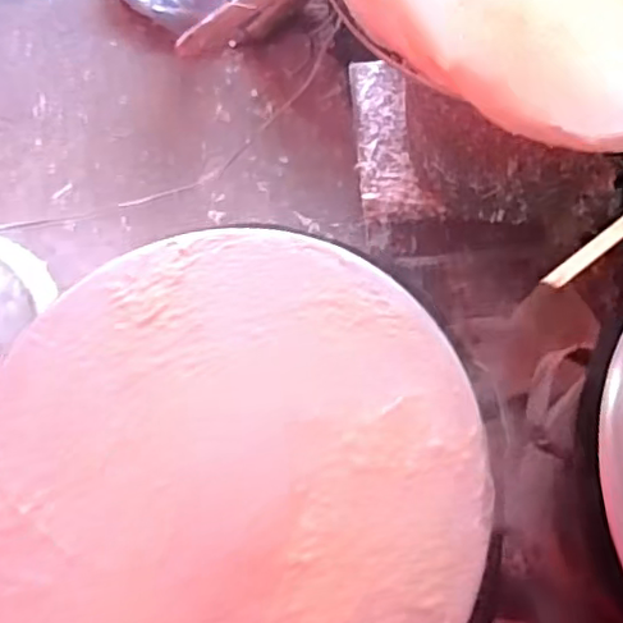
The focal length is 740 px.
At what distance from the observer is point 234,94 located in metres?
1.545

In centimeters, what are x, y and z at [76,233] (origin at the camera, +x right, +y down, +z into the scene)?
(-43.8, -16.3, 150.7)

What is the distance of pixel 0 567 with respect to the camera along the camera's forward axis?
1.848 ft

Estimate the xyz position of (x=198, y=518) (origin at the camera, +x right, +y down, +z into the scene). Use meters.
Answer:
(-0.070, 0.134, 0.549)

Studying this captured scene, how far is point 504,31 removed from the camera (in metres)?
0.571

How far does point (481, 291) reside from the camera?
1366mm

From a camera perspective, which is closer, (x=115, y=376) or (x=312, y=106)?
(x=115, y=376)

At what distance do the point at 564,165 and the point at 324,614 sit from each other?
0.519 meters

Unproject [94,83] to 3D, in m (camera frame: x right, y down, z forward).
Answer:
(-0.445, -0.485, 1.582)

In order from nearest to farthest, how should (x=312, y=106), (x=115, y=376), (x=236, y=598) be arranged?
(x=236, y=598) < (x=115, y=376) < (x=312, y=106)

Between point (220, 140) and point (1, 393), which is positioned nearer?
point (1, 393)

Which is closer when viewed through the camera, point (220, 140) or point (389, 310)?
point (389, 310)

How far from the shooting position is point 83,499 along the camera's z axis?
0.567 metres

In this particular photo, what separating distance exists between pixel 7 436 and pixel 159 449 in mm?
109

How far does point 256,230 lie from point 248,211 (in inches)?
34.50

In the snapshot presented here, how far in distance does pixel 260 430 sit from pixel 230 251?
14.1 cm

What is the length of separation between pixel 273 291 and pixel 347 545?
0.615 feet

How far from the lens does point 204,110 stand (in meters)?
1.541

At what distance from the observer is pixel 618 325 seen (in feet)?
1.822

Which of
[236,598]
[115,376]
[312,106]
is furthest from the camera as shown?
[312,106]

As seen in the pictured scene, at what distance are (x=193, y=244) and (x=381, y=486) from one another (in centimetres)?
23.6

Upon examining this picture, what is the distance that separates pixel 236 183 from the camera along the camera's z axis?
149.1cm

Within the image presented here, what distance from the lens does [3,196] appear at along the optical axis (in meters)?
1.544
